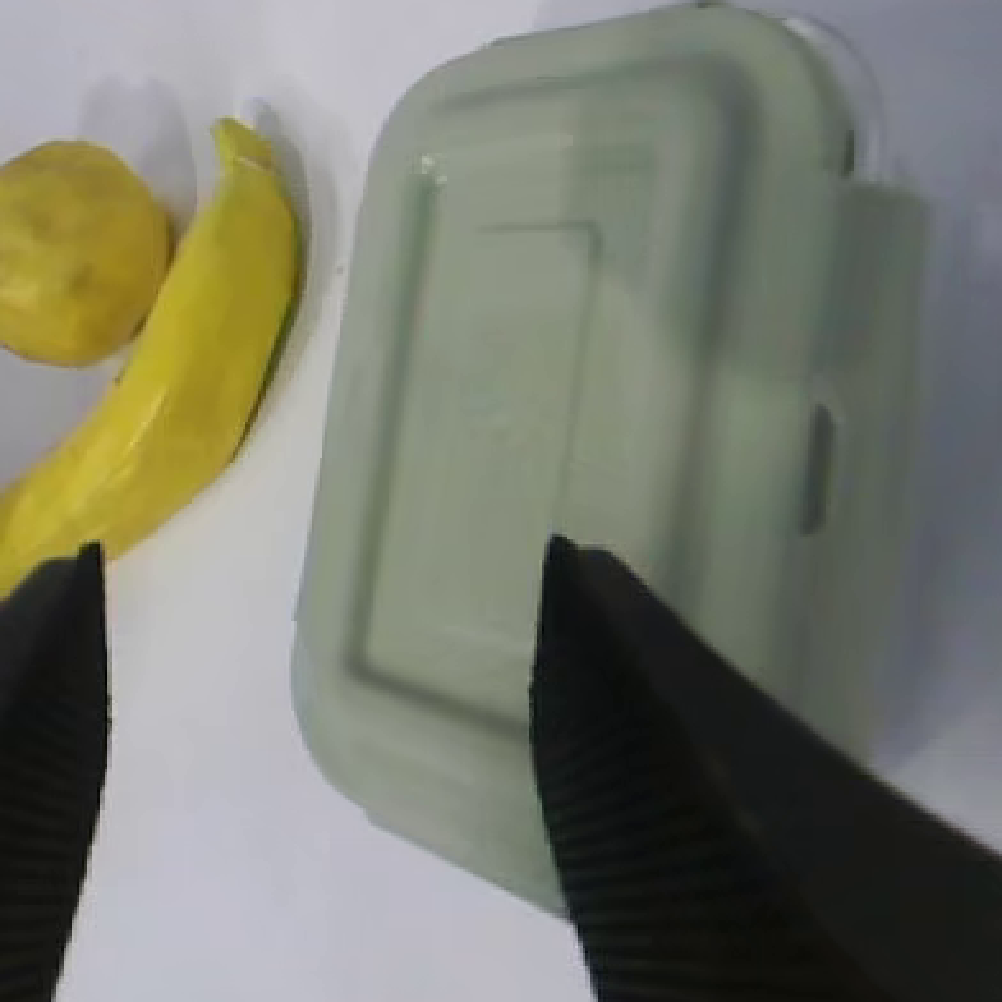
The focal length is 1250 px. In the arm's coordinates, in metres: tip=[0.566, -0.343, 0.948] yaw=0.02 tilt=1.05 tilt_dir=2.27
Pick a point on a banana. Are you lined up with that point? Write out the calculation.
Banana: pixel (157, 397)
Going straight down, the gripper lands at: (789, 678)
Error right in the picture ≈ -0.180 m
Error up in the picture ≈ 0.088 m
Picture right, in the arm's axes = (cos(yaw), sin(yaw)) = (cos(0.02), sin(0.02)) = (1.000, 0.020)
Picture up, in the arm's axes = (-sin(yaw), cos(yaw)) = (-0.020, 1.000)
Move = error right * picture right + error up * picture up = -0.180 * (1.000, 0.020) + 0.088 * (-0.020, 1.000) = (-0.182, 0.084) m
New position = tip + move = (0.566, -0.343) + (-0.182, 0.084) = (0.384, -0.259) m
Length of the move = sqrt((-0.182)^2 + 0.084^2) = 0.200 m
Lined up (within 0.02 m)? 0.200 >= 0.02, so no
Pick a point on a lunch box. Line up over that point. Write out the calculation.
Lunch box: pixel (601, 446)
Going straight down, the gripper lands at: (789, 678)
Error right in the picture ≈ -0.018 m
Error up in the picture ≈ 0.035 m
Picture right, in the arm's axes = (cos(yaw), sin(yaw)) = (cos(0.02), sin(0.02)) = (1.000, 0.020)
Picture up, in the arm's axes = (-sin(yaw), cos(yaw)) = (-0.020, 1.000)
Move = error right * picture right + error up * picture up = -0.018 * (1.000, 0.020) + 0.035 * (-0.020, 1.000) = (-0.019, 0.035) m
New position = tip + move = (0.566, -0.343) + (-0.019, 0.035) = (0.547, -0.308) m
Length of the move = sqrt((-0.019)^2 + 0.035^2) = 0.040 m
Already lined up (within 0.02 m)? 0.040 >= 0.02, so no
